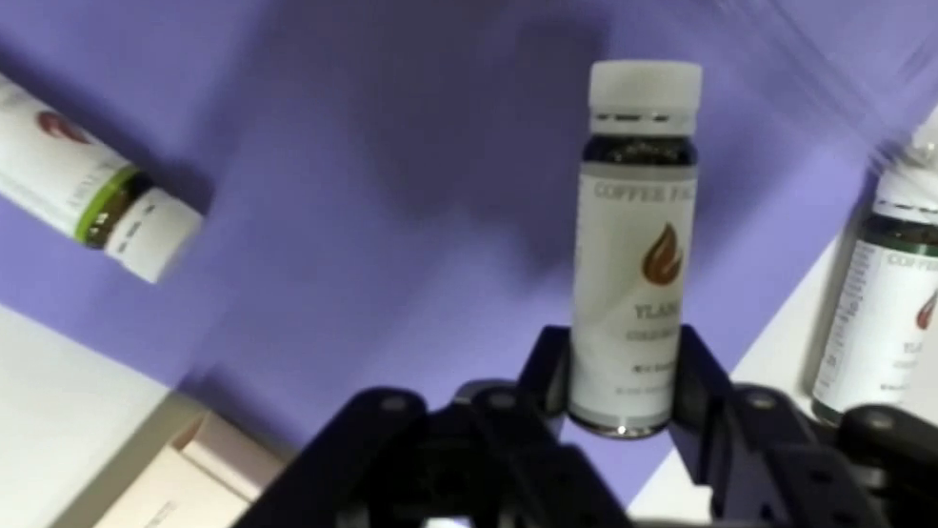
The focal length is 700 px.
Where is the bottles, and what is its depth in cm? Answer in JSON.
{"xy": [633, 271], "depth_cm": 14.2}
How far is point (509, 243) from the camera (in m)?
0.203
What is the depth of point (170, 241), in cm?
17.3
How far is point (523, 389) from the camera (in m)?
0.130
